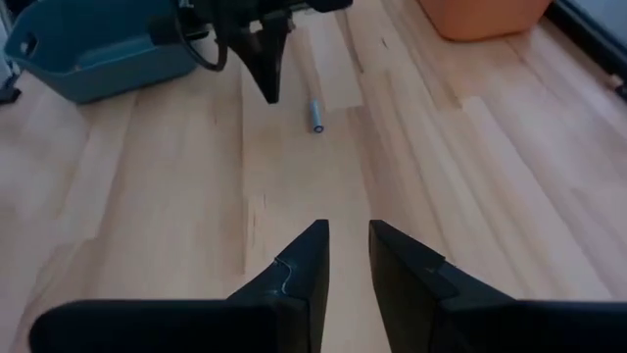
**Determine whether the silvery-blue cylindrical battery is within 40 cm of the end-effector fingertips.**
yes

